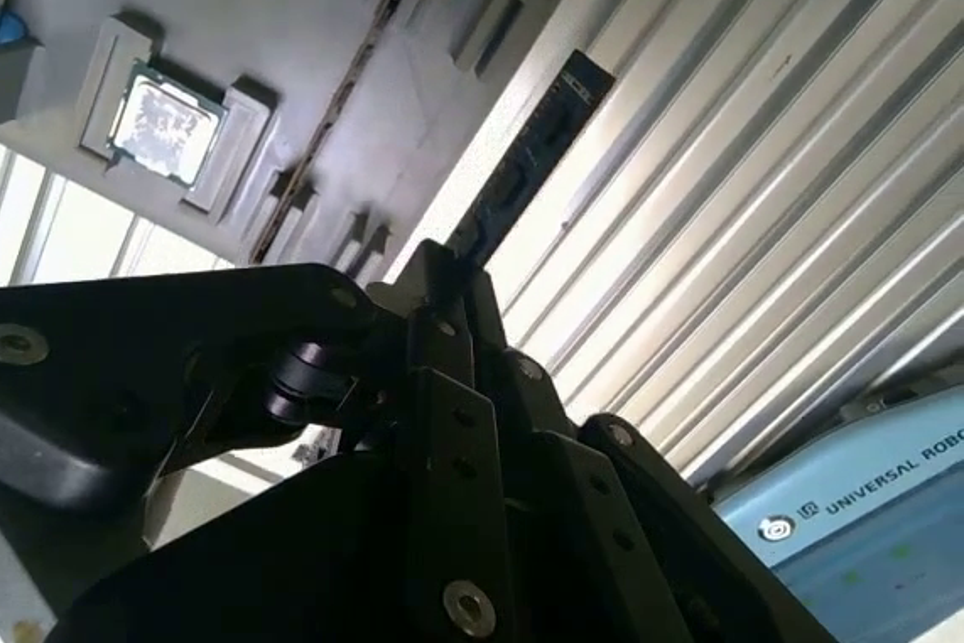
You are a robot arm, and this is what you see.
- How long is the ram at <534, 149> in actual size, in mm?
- 49 millimeters
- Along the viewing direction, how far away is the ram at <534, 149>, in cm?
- 13 centimeters
